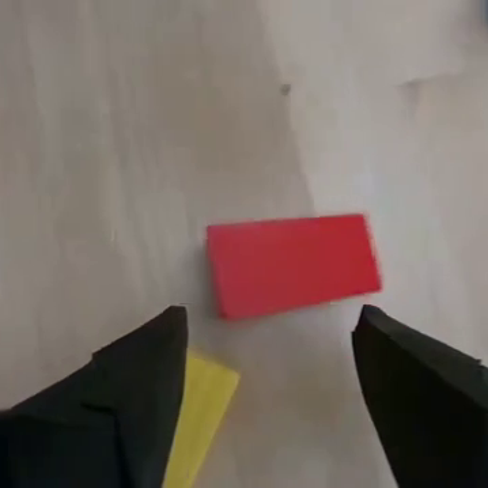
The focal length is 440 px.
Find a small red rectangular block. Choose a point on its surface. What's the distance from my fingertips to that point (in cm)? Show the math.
Where the fingertips would meet: at (279, 321), depth ≈ 10.9 cm
Small red rectangular block: at (294, 265), depth ≈ 14.4 cm
Ahead = object depth − fingertip depth = 14.4 − 10.9 = 3.5 cm
Right of the fingertips ≈ 0.8 cm
Down from the fingertips ≈ -1.2 cm
Total distance = √(ahead² + right² + down²) = √(3.5² + 0.8² + (-1.2)²) = 3.8 cm
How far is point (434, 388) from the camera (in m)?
0.072
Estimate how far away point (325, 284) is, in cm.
14.7
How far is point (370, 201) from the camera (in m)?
0.165
